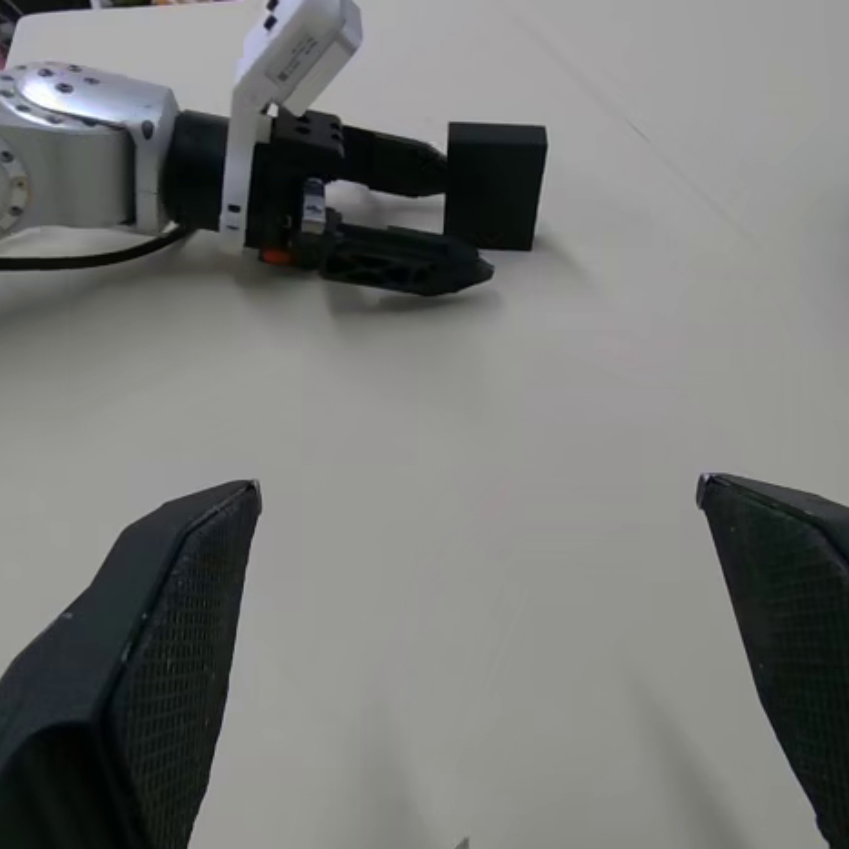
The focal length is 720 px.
Input: Set the gripper width for the small black box at (497, 162): how wide is it?
a) 0.20 metres
b) 0.07 metres
c) 0.12 metres
d) 0.04 metres
Output: d
